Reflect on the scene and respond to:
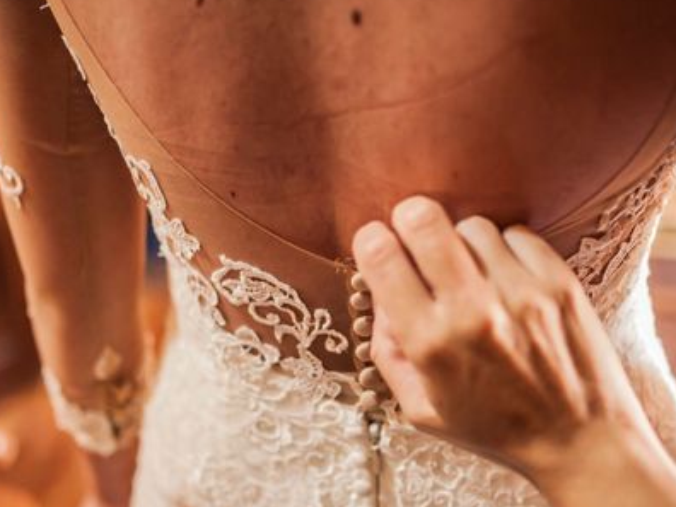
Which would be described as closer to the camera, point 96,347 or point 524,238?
point 524,238

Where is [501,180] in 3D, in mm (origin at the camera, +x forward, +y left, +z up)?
(510, -89, 40)

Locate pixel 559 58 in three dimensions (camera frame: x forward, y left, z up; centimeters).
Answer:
(47, -11, 10)

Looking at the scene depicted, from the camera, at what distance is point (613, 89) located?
0.47 m

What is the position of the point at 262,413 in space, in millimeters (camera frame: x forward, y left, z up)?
(699, 57, -120)

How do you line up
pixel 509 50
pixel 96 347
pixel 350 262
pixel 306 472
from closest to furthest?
pixel 509 50
pixel 350 262
pixel 306 472
pixel 96 347

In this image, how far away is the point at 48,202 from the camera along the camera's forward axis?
0.72m

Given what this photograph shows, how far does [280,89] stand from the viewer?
51 cm

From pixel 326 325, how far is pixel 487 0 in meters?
0.25

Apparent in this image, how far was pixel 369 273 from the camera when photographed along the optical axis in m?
0.50

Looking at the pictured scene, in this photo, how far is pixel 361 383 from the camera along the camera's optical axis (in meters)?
0.63

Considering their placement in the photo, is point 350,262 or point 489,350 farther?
point 350,262

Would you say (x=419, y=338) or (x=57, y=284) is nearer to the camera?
(x=419, y=338)

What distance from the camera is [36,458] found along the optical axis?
7.58 feet

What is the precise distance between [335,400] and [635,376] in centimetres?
23

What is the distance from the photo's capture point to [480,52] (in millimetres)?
468

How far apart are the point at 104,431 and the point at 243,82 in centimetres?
51

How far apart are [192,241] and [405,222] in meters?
0.18

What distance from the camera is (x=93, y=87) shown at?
1.98 ft

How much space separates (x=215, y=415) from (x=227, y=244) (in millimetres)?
190

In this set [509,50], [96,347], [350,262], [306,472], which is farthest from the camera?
[96,347]

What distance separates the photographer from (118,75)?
55 centimetres

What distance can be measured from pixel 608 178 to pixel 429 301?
5.1 inches
